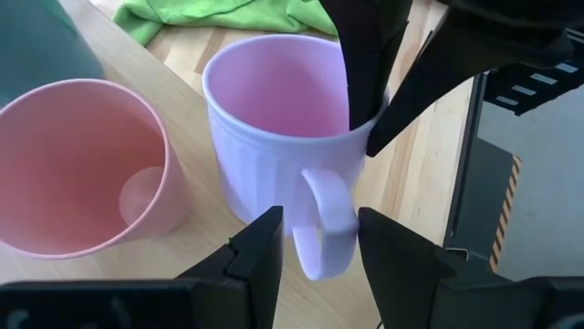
Looking through the gripper camera, what's the vertical distance between the gripper's aim line and the lilac mug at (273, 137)? In meters, please.
up 0.030
Project the fingertip-to-salmon cup vector onto the approach axis: how long is it? In meters, please.
0.061
Say whether the arm needs to shift left or right to align with the lilac mug.
left
Is the gripper to the left of the salmon cup in the image? Write 1 for yes and 0 for no.
0
